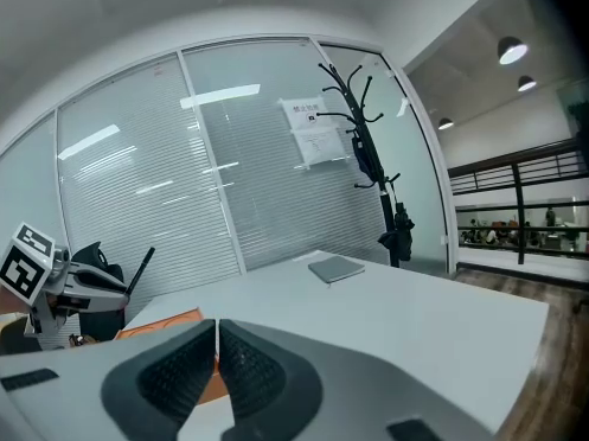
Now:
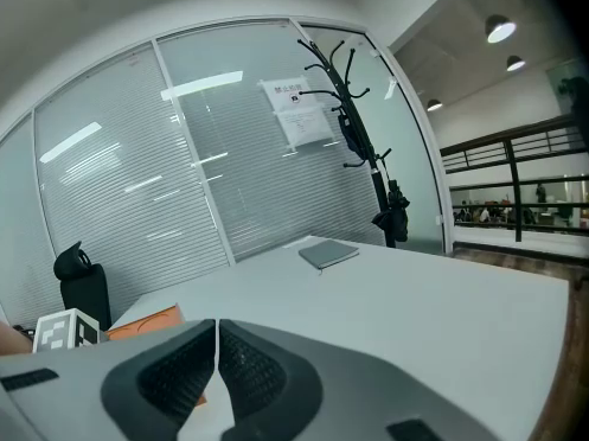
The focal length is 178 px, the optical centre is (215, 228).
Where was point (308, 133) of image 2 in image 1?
[323, 152]
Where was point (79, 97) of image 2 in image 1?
[102, 99]
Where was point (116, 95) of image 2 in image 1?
[140, 100]
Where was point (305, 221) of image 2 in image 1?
[315, 236]
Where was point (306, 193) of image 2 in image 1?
[317, 209]
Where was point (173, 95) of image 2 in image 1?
[195, 103]
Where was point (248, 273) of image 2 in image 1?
[258, 282]
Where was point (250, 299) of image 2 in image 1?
[263, 307]
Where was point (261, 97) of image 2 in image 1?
[279, 115]
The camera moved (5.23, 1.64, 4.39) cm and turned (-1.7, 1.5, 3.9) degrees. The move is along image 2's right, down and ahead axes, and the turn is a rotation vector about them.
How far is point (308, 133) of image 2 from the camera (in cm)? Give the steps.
Same point in image 1: (323, 152)
Lens distortion: too large to triangulate
Depth by eye ≈ 93.9 cm
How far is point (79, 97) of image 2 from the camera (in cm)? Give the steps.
Same point in image 1: (102, 99)
Lens distortion: too large to triangulate
Depth by eye ≈ 94.1 cm
